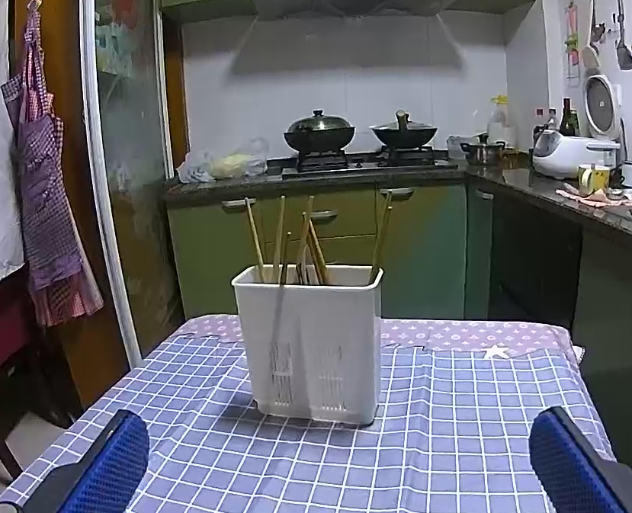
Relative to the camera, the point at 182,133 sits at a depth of 225.2cm.
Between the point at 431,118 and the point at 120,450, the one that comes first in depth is the point at 120,450.
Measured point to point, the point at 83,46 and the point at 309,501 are 134.2cm apart.
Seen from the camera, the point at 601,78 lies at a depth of 145.1cm.
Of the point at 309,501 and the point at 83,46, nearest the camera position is the point at 309,501.
